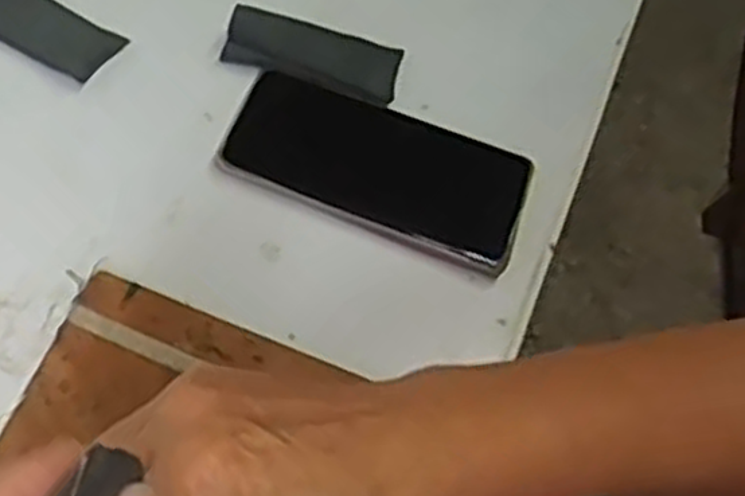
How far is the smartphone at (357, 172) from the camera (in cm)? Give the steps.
Opposite edges: (238, 115), (519, 221)
Physical size across the line of sight ≈ 16.2 cm
Apparent size = sqrt((519 - 238)^2 + (221 - 115)^2) = 300 px
Focal length ≈ 960 px
Distance = focal length * physical size / apparent size = 960 * 16.2 / 300 = 51.8 cm
